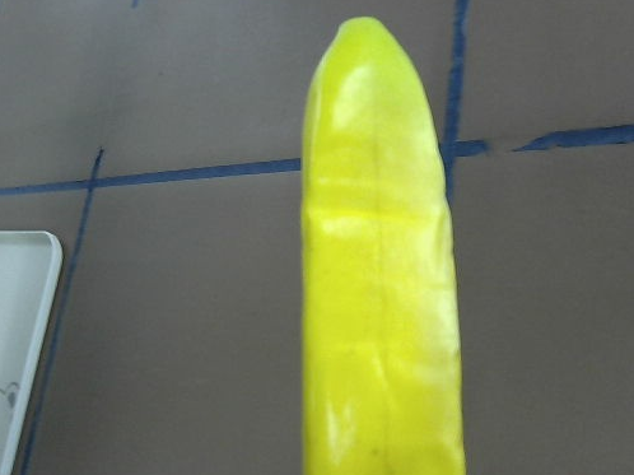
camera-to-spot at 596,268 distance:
30 cm
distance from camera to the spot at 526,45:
35 cm
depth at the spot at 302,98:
46 cm
